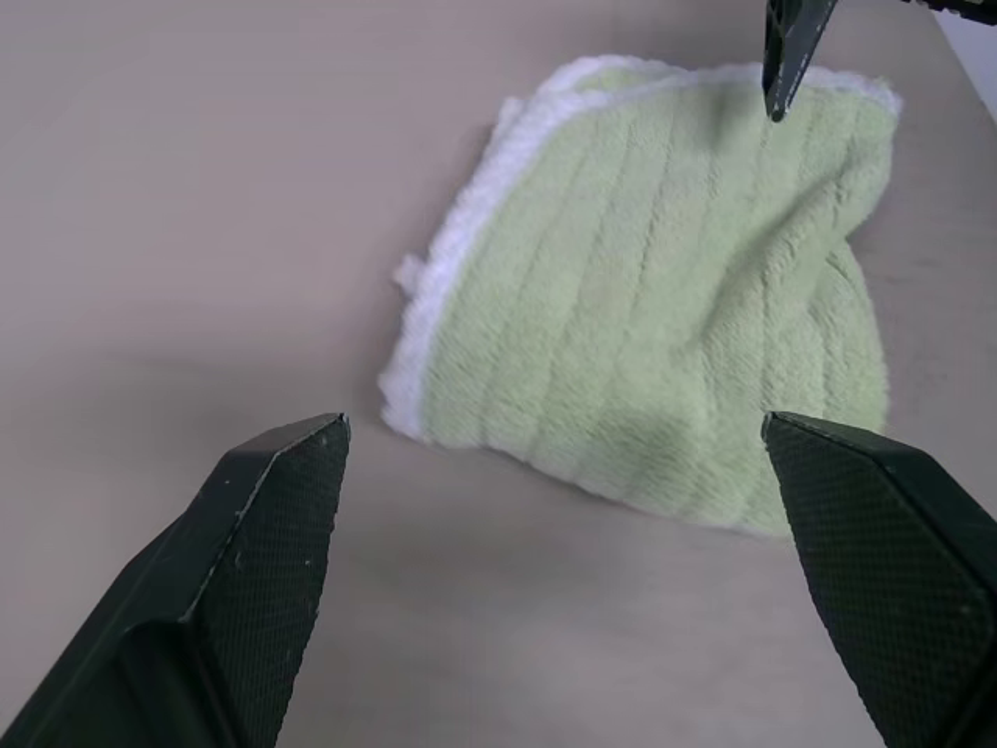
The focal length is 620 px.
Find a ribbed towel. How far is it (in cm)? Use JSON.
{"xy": [669, 328], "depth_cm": 17.0}
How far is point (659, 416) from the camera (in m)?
0.16
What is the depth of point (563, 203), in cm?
18.6
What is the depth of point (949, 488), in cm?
6.9
